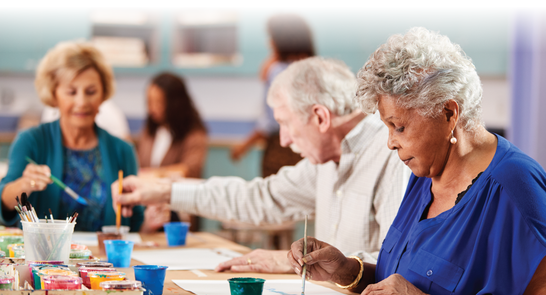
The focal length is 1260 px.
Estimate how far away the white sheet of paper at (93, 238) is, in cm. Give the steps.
Endpoints: (71, 238), (141, 239)
Actual size ≈ 15.3 cm
Size in pixels = sqrt((141 - 71)^2 + (239 - 238)^2) = 70 px
Depth = focal length * actual size / size in pixels = 1260 * 15.3 / 70 = 275.4 cm
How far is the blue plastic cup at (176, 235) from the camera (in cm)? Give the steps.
Endpoints: (163, 226), (189, 226)
Actual size ≈ 5.6 cm
Size in pixels = 189 - 163 = 26 px
Depth = focal length * actual size / size in pixels = 1260 * 5.6 / 26 = 271.4 cm
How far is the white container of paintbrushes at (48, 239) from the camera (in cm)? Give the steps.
Endpoints: (21, 222), (76, 222)
Actual size ≈ 9.6 cm
Size in pixels = 76 - 21 = 55 px
Depth = focal length * actual size / size in pixels = 1260 * 9.6 / 55 = 219.9 cm
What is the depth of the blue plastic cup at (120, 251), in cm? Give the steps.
Endpoints: (103, 242), (133, 242)
Actual size ≈ 5.7 cm
Size in pixels = 133 - 103 = 30 px
Depth = focal length * actual size / size in pixels = 1260 * 5.7 / 30 = 239.4 cm
